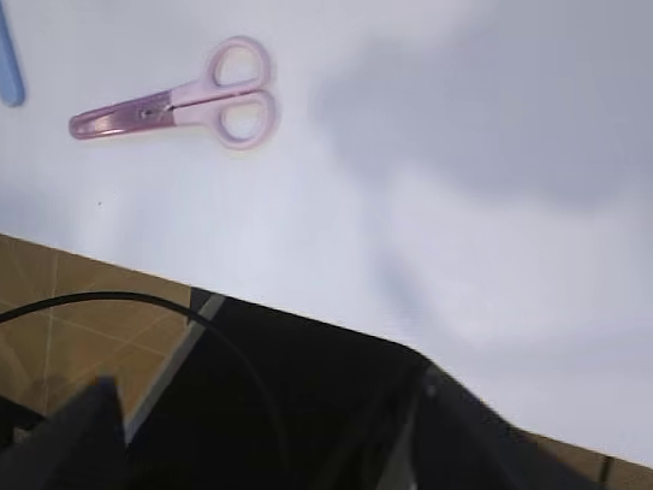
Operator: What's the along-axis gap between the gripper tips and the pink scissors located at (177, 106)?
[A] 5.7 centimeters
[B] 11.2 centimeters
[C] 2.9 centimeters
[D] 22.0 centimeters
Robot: D
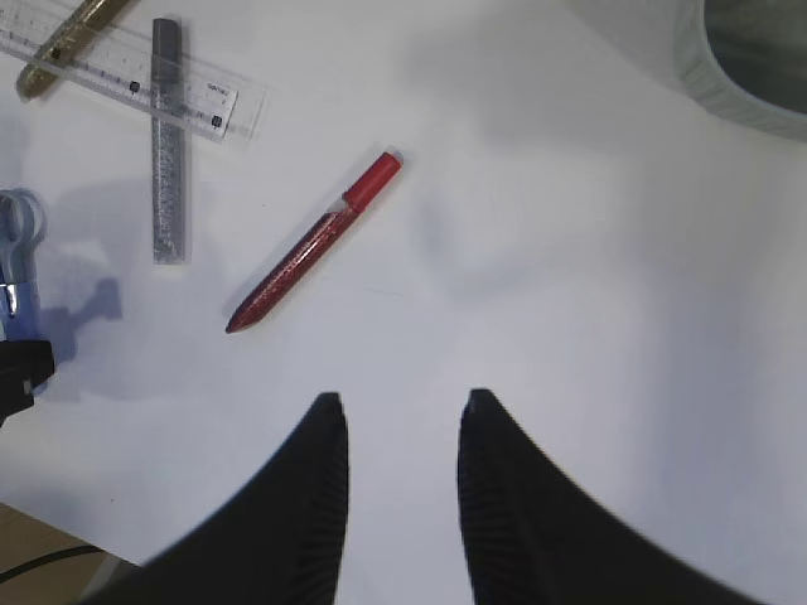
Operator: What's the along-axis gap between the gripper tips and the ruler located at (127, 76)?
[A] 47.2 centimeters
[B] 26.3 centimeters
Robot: B
